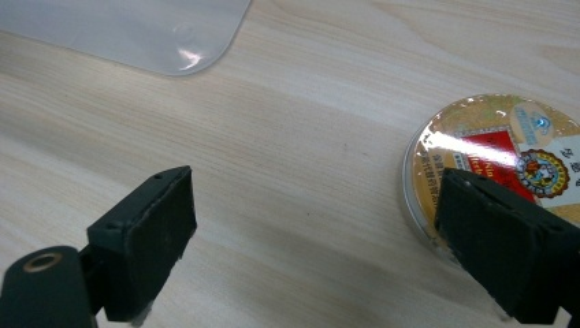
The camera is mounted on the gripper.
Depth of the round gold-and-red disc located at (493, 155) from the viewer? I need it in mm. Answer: It's about 111 millimeters away.
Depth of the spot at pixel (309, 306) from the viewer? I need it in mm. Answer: It's about 123 millimeters away.
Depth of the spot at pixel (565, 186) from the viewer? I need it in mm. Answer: It's about 106 millimeters away.
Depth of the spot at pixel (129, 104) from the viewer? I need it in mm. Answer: It's about 161 millimeters away.
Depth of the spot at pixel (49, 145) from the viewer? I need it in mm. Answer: It's about 157 millimeters away.
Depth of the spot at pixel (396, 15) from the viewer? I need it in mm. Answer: It's about 162 millimeters away.
